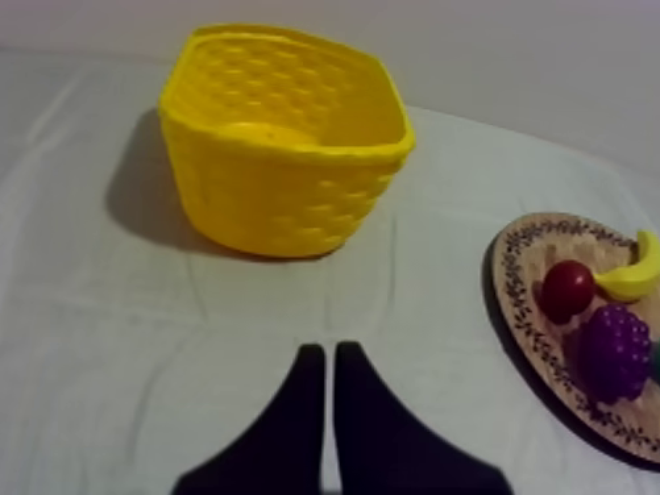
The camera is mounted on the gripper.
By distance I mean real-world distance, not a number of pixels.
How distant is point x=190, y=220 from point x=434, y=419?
0.240 meters.
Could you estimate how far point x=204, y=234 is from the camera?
0.410 meters.
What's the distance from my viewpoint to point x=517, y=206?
0.580 meters.
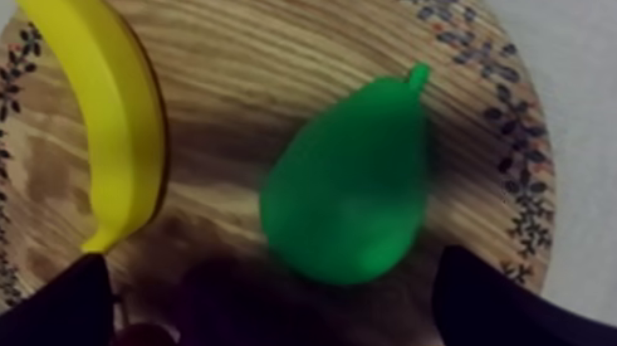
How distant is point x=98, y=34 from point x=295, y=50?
0.094 meters.
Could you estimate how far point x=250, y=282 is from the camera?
0.246 meters.
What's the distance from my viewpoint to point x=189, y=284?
0.230 meters.
